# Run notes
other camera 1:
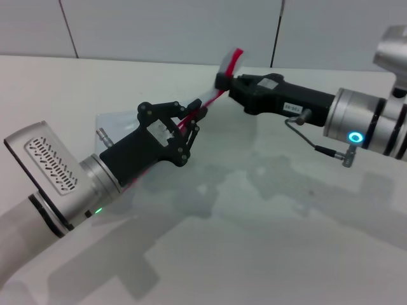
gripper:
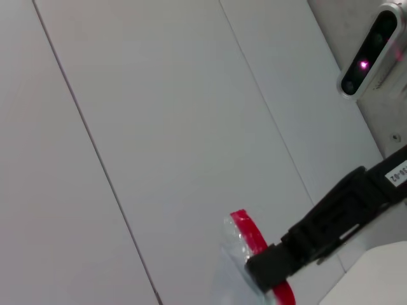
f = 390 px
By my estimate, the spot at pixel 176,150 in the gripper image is fifty-three centimetres from the camera.
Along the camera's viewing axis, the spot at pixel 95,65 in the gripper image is forty-nine centimetres out.
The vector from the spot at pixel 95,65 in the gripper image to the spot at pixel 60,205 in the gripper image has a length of eighteen centimetres.
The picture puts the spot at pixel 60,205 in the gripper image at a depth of forty-two centimetres.
